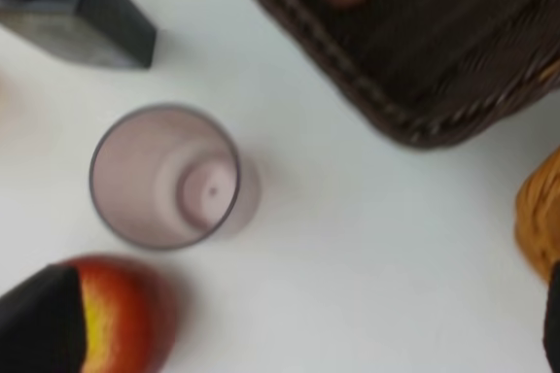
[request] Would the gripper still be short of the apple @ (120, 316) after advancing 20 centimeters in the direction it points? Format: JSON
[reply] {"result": false}
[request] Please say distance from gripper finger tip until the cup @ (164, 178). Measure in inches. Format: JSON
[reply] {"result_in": 9.5}
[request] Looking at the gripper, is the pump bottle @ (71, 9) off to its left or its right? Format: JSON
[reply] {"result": "left"}
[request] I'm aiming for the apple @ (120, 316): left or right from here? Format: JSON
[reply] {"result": "left"}
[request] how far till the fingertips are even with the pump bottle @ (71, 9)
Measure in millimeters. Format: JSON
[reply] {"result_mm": 177}
